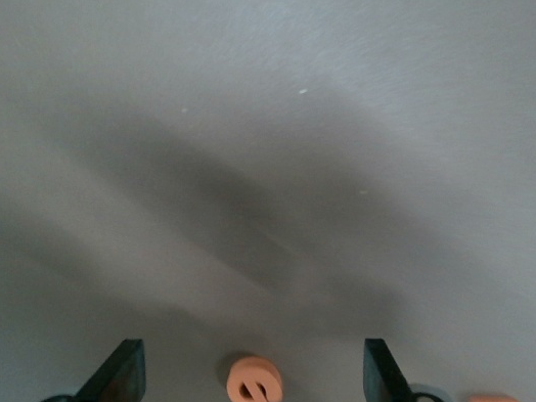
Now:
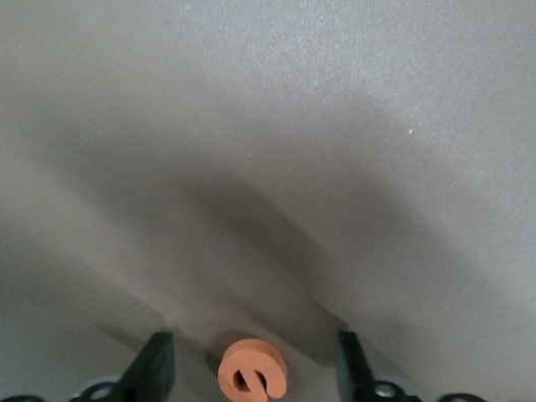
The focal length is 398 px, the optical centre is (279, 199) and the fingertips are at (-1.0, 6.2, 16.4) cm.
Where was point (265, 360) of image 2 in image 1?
[264, 374]
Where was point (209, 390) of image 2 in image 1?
[220, 398]
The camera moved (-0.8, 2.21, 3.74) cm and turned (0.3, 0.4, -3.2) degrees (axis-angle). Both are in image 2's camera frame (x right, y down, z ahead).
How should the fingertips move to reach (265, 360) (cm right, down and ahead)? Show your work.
Same point in image 1: (264, 374)
Lens distortion: small
Corrected for the turn = (264, 374) rotated by (-0.3, -0.4, 3.2) degrees = (251, 375)
Parallax in y = 375 - 360 = 15 px
Pixels from centre = 375 - 199 = 176 px
Depth = (focal length * move down - pixels from centre * move ahead) / parallax = (398 * 2.21 - 176 * 3.74) / 15 = (879.58 - 658.24) / 15 = 221.34 / 15 = 14.8 cm
Right of the camera = (x - centre x) * depth / focal length = (265 - 279) * 14.8 / 398 = -0.5 cm
Down from the camera = (y - centre y) * depth / focal length = (360 - 199) * 14.8 / 398 = 6.0 cm
From the fingertips = (right, down, depth) - fingertips = (-0.5, 6.0, 14.8) - (-1.0, 6.2, 16.4) = (0.5, -0.2, -1.6) cm
If I closed now, would that point be between the fingertips? yes
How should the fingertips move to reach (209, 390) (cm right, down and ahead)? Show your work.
Same point in image 1: (220, 398)
Lens distortion: small
Corrected for the turn = (220, 398) rotated by (-0.3, -0.4, 3.2) degrees = (206, 397)
Parallax in y = 397 - 390 = 7 px, too small to triangulate
Estimated depth ≈ 16.0 cm
Right of the camera = (x - centre x) * depth / focal length = (209 - 279) * 16.0 / 398 = -2.8 cm
Down from the camera = (y - centre y) * depth / focal length = (390 - 199) * 16.0 / 398 = 7.7 cm
From the fingertips = (right, down, depth) - fingertips = (-2.8, 7.7, 16.0) - (-1.0, 6.2, 16.4) = (-1.8, 1.5, -0.4) cm
If I closed now, would that point be between the fingertips? maybe
